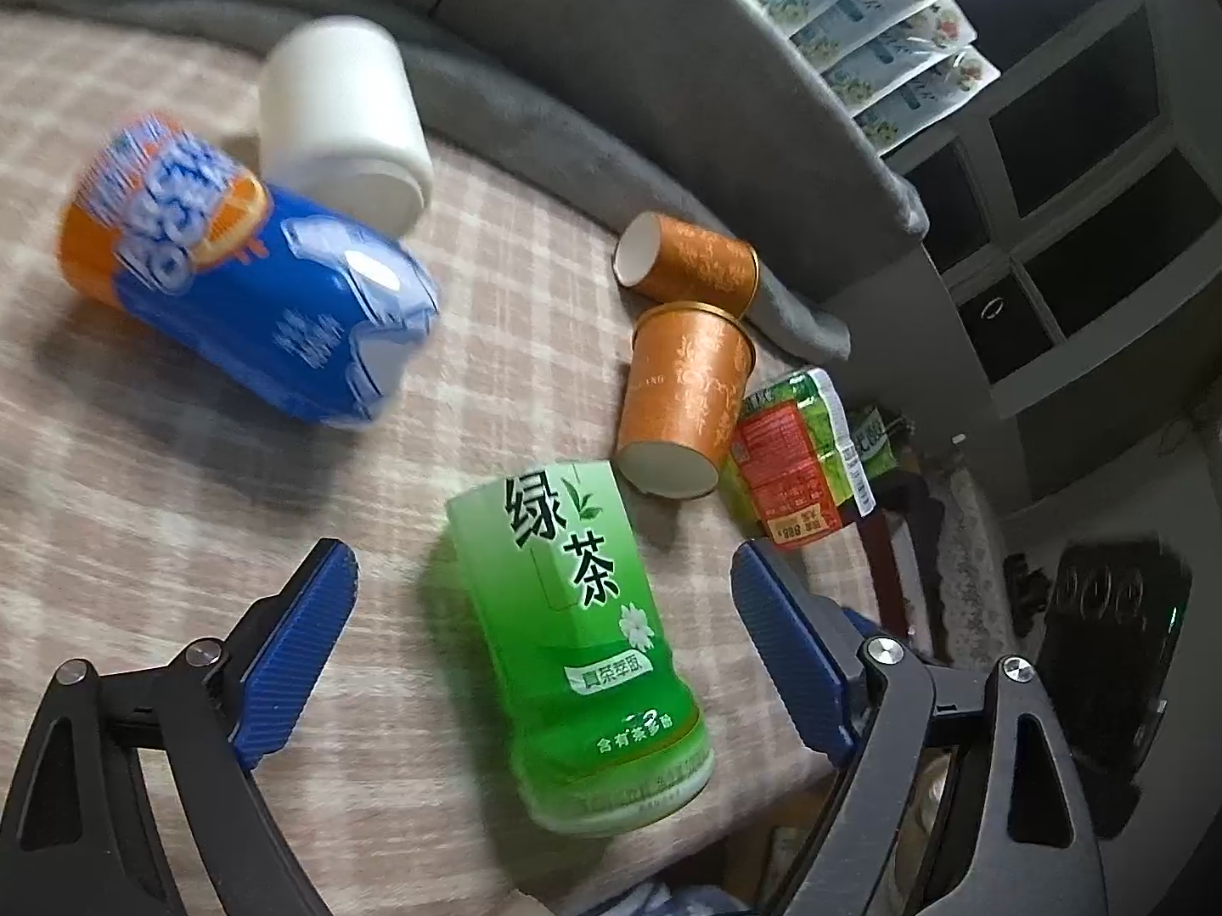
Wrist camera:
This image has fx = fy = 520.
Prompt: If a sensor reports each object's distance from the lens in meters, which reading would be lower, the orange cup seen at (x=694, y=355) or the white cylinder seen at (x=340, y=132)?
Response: the white cylinder

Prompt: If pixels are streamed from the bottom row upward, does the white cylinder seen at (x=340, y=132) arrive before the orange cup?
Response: no

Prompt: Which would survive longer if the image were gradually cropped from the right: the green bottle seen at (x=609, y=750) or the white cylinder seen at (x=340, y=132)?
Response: the white cylinder

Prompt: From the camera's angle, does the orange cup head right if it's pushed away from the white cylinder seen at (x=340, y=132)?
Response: yes

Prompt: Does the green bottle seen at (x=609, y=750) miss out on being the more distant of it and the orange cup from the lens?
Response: yes

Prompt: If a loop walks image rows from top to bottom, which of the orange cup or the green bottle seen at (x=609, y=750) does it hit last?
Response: the green bottle

